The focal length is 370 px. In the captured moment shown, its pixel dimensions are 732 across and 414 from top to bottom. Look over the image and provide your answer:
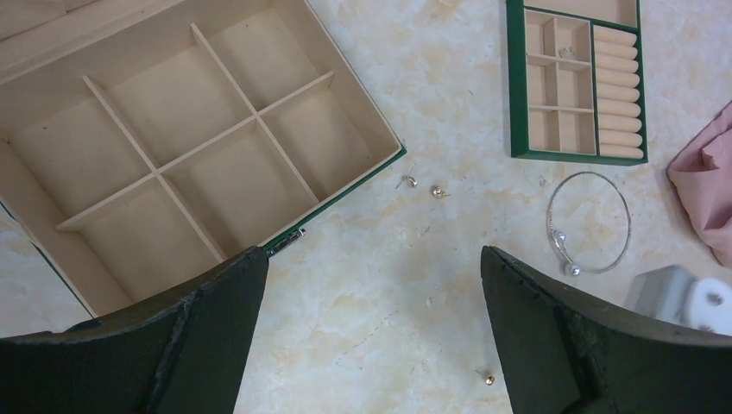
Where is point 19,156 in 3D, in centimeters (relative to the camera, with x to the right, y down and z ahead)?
(-24.7, -3.5, 25.9)

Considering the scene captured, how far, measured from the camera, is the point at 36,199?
0.241 metres

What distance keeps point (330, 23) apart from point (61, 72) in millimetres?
204

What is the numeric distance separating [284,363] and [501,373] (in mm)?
204

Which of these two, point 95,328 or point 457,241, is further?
point 457,241

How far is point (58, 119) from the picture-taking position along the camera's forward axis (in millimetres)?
266

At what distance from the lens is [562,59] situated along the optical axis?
37.6 centimetres

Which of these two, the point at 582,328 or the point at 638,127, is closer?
the point at 582,328

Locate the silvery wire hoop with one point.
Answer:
[590, 222]

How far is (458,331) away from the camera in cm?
34.5

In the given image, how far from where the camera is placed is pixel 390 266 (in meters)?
0.332

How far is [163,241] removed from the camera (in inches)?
11.02

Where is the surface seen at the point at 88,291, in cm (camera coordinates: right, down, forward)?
(-17.1, 5.1, 22.2)

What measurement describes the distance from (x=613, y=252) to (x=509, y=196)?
14.2 cm

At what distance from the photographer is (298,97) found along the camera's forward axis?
11.53 inches

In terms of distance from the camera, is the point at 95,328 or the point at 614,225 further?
the point at 614,225

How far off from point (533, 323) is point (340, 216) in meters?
0.236

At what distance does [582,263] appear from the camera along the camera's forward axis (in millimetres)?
390
